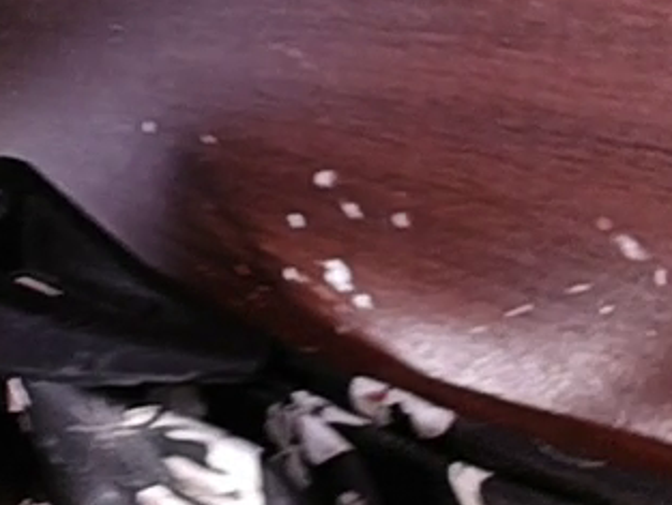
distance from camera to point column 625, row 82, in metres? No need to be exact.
0.08 metres

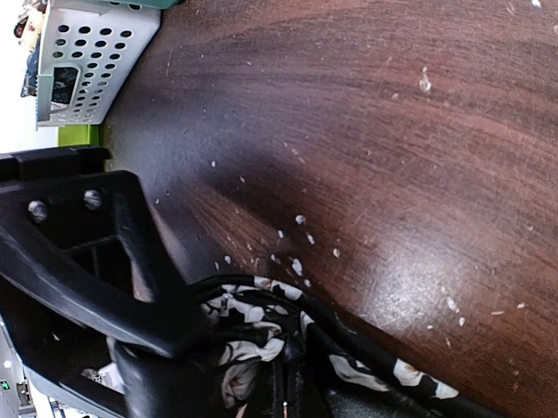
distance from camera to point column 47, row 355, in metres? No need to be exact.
0.09 metres

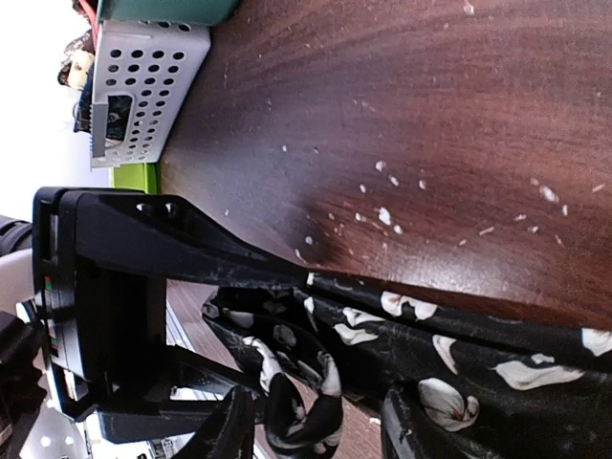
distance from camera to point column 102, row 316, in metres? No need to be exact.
0.10 metres

